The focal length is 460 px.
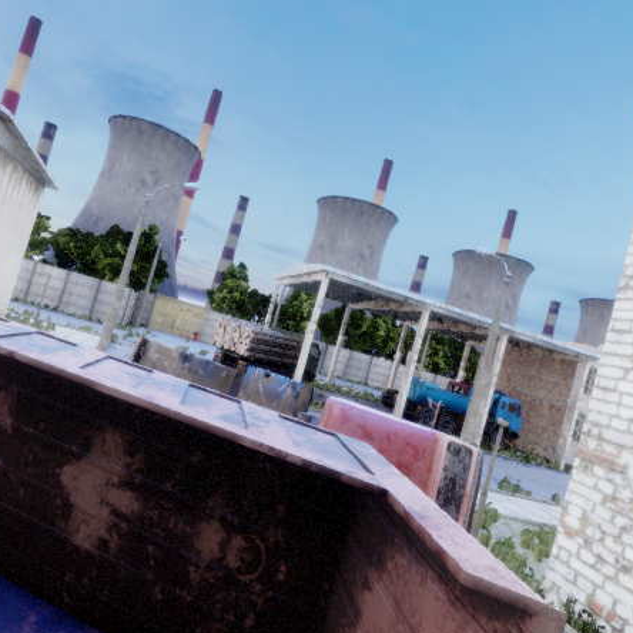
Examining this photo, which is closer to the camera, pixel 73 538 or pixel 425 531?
pixel 425 531

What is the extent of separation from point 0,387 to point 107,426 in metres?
1.73

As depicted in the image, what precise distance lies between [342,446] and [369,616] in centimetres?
137

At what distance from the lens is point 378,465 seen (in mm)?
4036

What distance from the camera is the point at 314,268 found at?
28.5 metres

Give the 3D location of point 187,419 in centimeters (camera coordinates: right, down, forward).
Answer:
(-109, 86, 374)

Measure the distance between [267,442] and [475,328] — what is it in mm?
32763

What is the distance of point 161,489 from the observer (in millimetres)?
5165

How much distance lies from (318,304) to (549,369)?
69.0 feet

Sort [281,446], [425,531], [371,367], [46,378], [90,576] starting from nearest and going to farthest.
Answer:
1. [425,531]
2. [281,446]
3. [90,576]
4. [46,378]
5. [371,367]

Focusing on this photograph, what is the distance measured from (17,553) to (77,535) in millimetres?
912

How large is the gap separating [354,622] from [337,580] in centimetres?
58

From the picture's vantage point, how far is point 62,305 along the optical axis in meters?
38.8

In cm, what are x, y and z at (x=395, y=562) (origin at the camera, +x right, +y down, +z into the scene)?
(59, 190, 362)

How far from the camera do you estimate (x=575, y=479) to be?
10.4 metres

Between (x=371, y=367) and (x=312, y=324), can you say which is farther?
(x=371, y=367)

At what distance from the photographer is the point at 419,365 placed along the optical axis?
189 feet

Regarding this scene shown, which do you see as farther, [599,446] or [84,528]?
[599,446]

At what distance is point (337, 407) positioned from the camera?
7003 millimetres

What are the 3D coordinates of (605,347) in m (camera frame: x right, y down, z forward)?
(6.28, 0.67, 10.59)

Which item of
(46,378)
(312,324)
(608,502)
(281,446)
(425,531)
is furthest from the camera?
(312,324)

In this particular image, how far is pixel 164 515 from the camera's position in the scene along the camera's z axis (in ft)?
16.8

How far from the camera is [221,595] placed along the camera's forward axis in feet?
16.1
